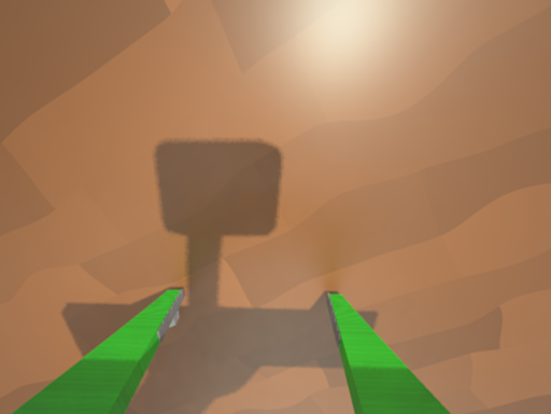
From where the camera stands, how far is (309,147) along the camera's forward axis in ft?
0.269

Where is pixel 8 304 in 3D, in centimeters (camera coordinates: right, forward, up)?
(-14.1, 11.7, -5.1)

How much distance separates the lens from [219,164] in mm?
85

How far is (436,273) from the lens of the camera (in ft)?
0.340

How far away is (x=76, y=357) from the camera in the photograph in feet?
0.438

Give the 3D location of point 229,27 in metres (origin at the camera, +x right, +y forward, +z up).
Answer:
(-0.014, 0.068, 0.055)

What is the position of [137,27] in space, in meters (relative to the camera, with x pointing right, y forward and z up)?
(-0.043, 0.069, 0.055)

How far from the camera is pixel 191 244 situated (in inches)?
3.93

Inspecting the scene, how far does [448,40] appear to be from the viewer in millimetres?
68

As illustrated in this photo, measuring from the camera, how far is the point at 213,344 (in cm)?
12.6

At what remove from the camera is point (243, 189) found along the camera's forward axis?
3.51 inches

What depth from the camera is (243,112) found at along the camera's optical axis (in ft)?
0.255
